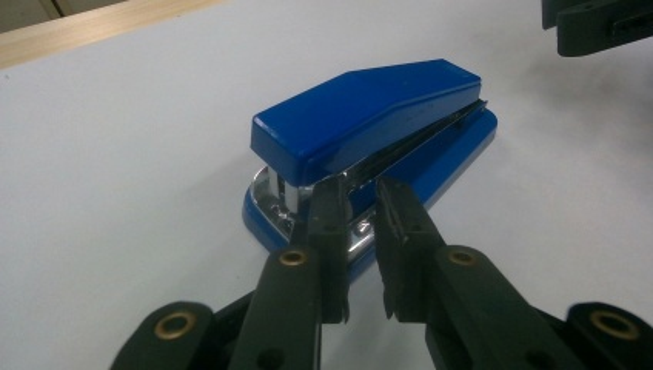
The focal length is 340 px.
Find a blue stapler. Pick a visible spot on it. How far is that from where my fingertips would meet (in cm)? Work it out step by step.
Where the fingertips would meet: at (355, 207), depth ≈ 11.4 cm
Blue stapler: at (395, 121), depth ≈ 11.3 cm
Forward = object depth - fingertip depth = 11.3 - 11.4 = -0.1 cm
Right of the fingertips ≈ 1.3 cm
Down from the fingertips ≈ -2.9 cm
Distance = sqrt(forward^2 + right^2 + down^2) = sqrt((-0.1)^2 + 1.3^2 + (-2.9)^2) = 3.2 cm
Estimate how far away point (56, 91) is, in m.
0.186
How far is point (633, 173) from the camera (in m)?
0.169
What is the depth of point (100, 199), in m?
0.144
